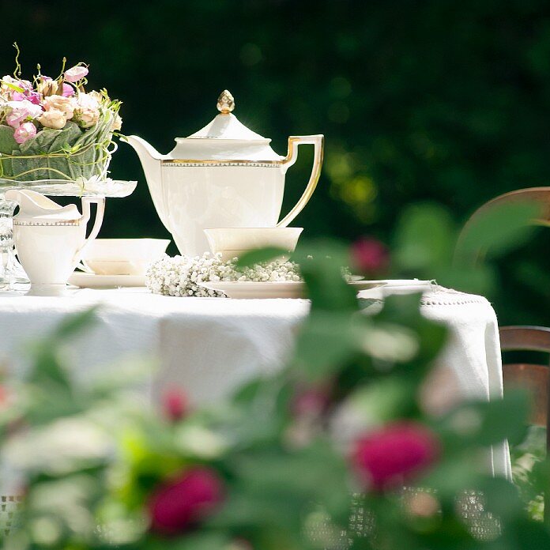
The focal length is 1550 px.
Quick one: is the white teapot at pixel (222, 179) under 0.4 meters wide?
yes
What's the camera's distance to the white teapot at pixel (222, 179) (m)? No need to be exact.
1.7 meters
